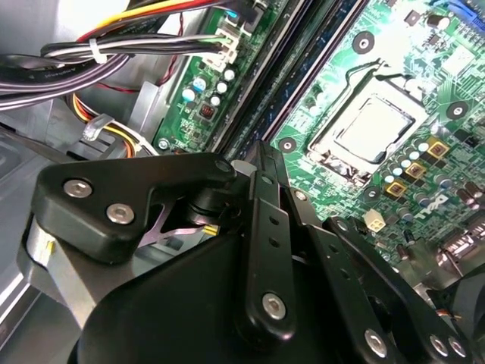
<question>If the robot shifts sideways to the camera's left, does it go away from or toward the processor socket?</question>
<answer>away from</answer>
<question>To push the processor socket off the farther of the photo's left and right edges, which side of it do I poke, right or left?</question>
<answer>right</answer>
